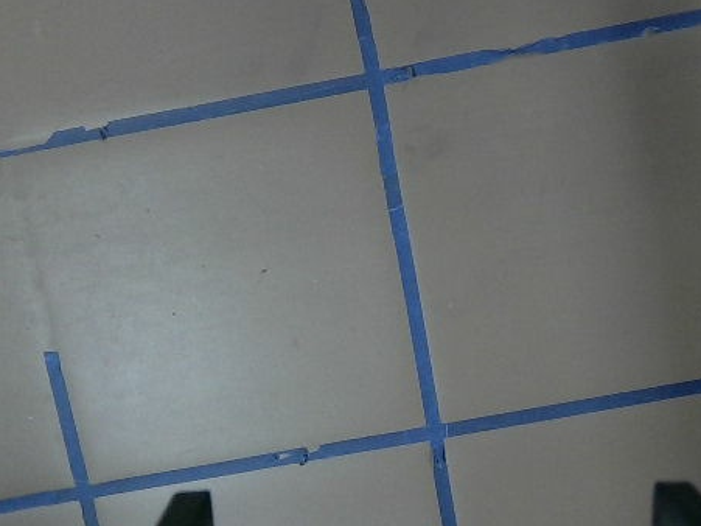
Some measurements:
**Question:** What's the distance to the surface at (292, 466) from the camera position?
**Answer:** It's roughly 19.9 in from the lens.

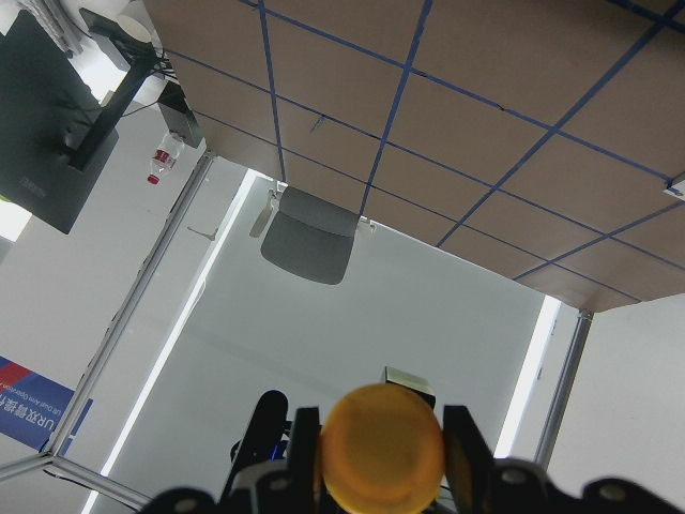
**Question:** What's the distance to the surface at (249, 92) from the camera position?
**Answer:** It's roughly 40.1 in from the lens.

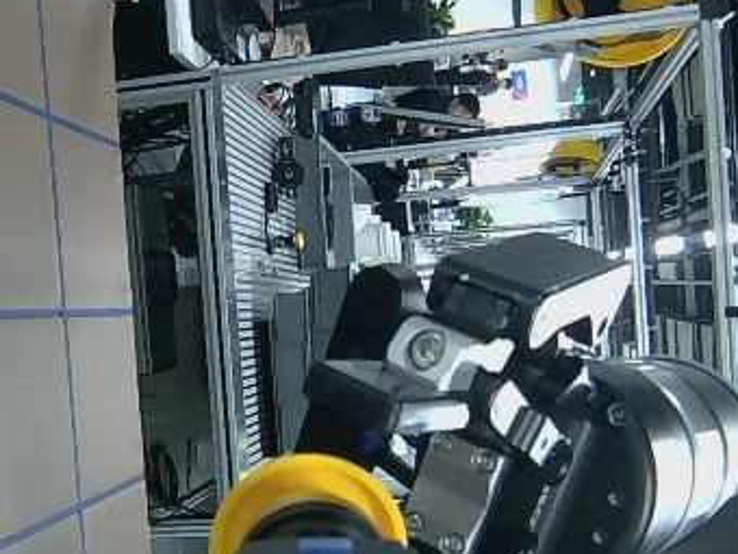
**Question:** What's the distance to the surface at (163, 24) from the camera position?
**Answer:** It's roughly 81.8 in from the lens.

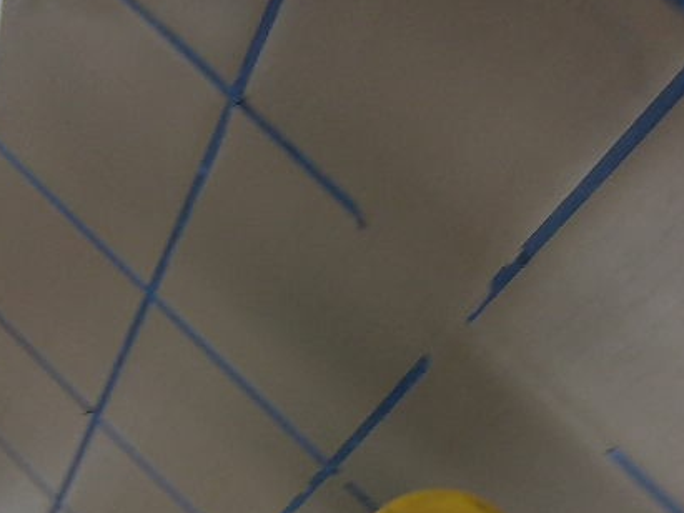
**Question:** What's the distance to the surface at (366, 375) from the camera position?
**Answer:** It's roughly 25.2 in from the lens.

